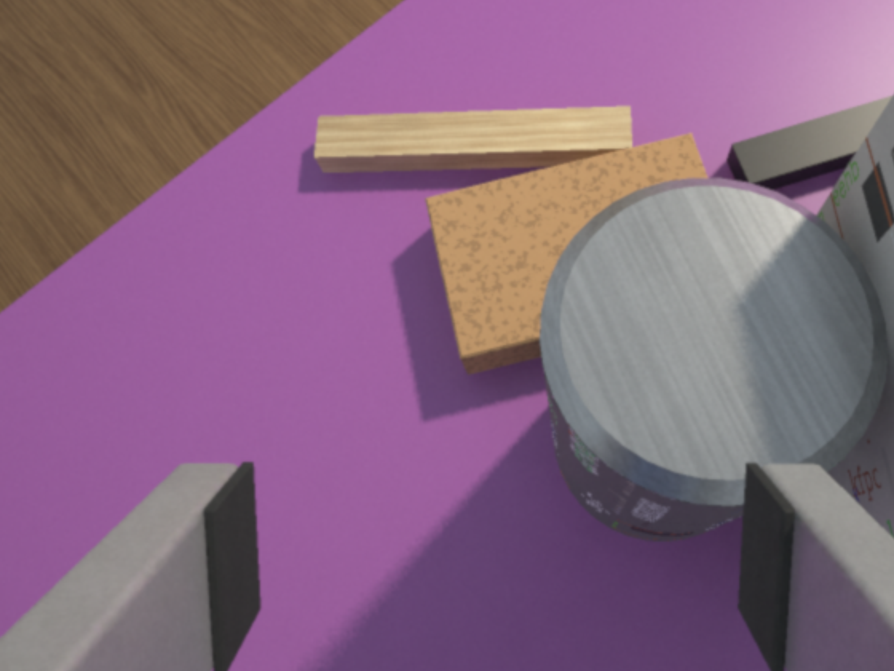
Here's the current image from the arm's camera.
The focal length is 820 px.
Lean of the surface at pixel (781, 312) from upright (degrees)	90
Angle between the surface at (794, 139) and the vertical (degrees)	90
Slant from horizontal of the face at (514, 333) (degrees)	1
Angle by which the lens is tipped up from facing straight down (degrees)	19
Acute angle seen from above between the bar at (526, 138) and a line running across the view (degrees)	2
